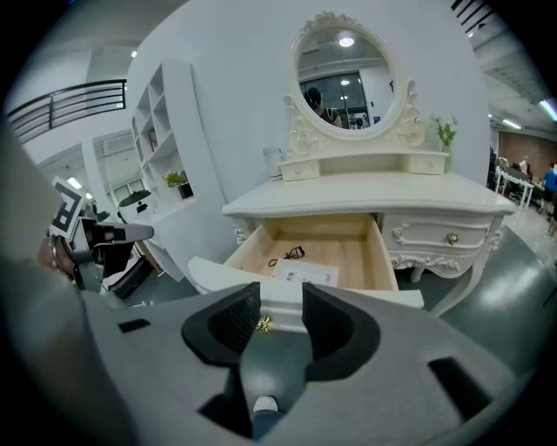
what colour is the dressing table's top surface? it's a creamy white.
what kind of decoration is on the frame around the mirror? ornate carved scrollwork
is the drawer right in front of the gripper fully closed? no, it's pulled open.
The small gold knob at [262, 324] is less than 20 in from camera, true? Write 1 for yes and 0 for no. 1
